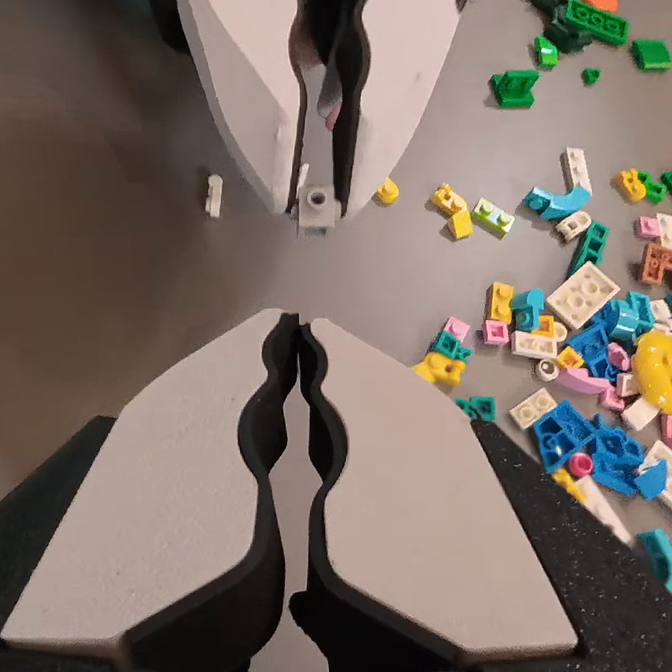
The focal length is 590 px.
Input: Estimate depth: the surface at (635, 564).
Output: 2.9 inches
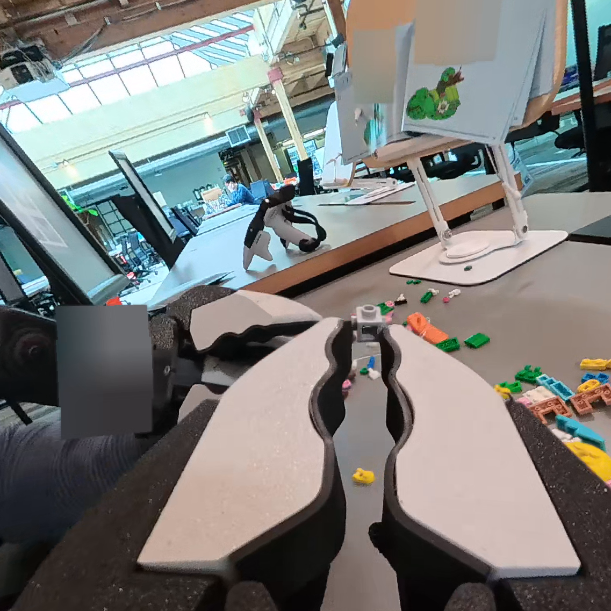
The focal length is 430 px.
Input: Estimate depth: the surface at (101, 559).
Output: 2.5 inches
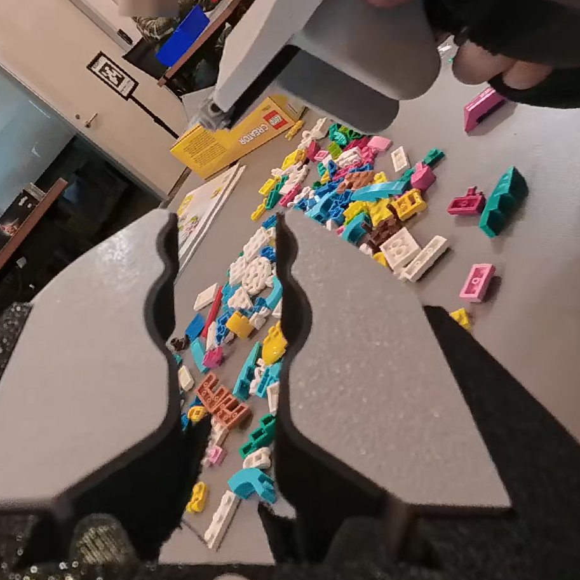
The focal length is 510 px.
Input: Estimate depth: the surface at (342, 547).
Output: 2.4 inches
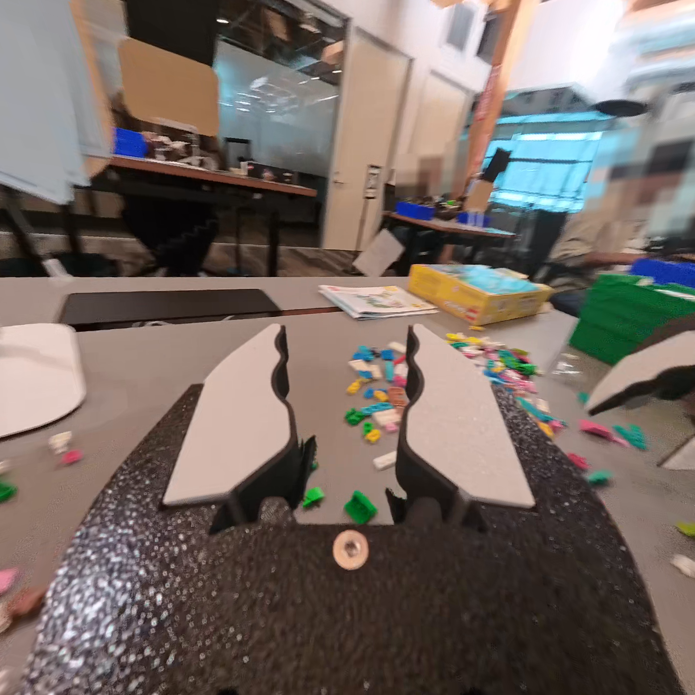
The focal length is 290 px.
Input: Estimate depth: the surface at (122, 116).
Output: 60.3 inches
